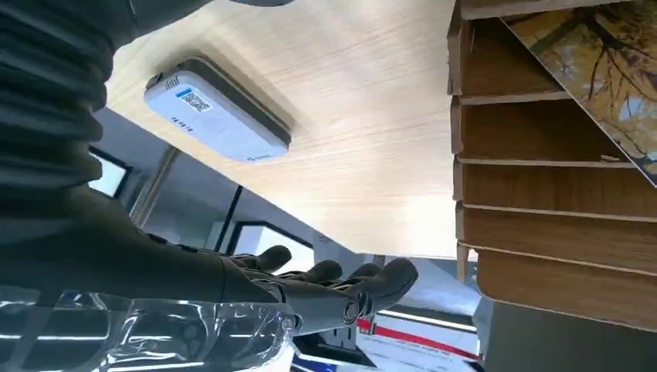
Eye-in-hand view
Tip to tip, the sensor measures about 0.123 m.
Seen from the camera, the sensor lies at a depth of 0.287 m.
